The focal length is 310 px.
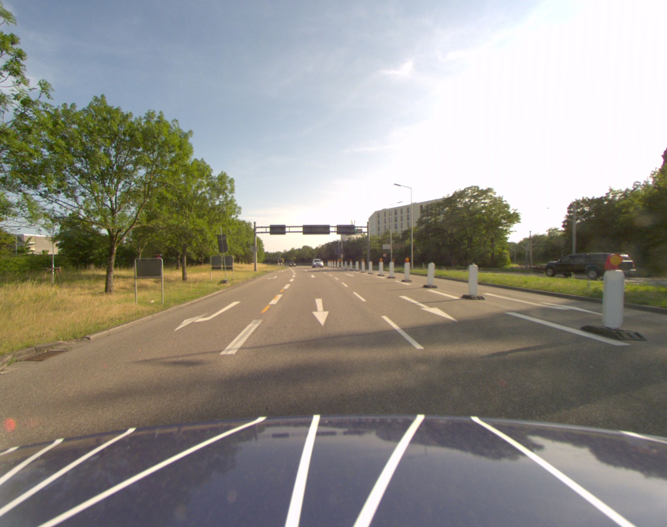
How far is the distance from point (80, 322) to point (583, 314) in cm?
1334

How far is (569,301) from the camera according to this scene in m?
10.5

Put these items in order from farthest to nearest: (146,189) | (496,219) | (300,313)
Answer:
(496,219) > (146,189) > (300,313)

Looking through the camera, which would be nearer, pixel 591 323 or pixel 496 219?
pixel 591 323

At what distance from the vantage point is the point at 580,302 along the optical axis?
1009 cm

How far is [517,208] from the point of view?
45062mm

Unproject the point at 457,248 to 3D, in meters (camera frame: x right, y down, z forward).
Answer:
(20.20, -2.35, 51.64)

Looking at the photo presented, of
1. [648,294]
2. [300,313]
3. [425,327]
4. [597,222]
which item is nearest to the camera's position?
[425,327]

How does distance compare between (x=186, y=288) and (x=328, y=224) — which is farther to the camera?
(x=328, y=224)

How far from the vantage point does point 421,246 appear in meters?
58.2

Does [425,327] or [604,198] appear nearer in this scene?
[425,327]

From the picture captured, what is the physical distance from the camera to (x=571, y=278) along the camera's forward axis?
51.5ft

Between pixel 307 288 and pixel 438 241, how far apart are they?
143 ft

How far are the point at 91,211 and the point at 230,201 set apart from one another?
11146 millimetres

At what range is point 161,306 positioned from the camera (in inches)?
425

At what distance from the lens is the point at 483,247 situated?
45441 millimetres

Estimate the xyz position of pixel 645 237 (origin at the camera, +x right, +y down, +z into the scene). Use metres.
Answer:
(40.46, -3.34, 42.36)

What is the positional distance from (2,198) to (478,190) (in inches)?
2165

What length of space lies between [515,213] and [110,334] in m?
47.5

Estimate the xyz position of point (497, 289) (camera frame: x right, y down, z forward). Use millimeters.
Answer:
(7554, 1186, 14758)

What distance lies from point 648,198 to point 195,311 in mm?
42509

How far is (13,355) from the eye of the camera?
17.3ft

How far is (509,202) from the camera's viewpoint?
43.2 m
